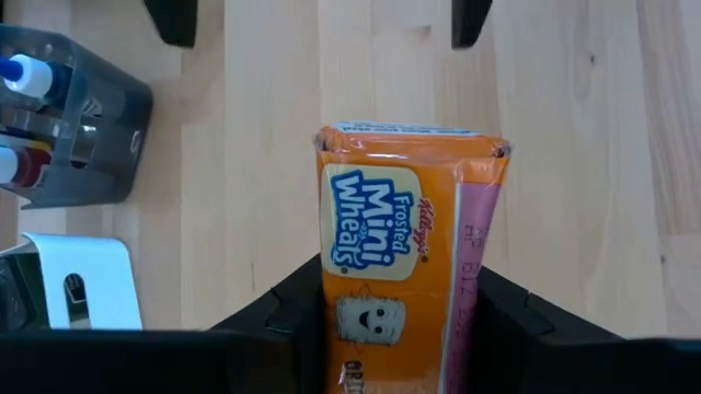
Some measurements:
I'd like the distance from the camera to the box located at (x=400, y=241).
0.071 m
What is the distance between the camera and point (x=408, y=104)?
0.283 m
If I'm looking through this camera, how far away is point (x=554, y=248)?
0.250 m
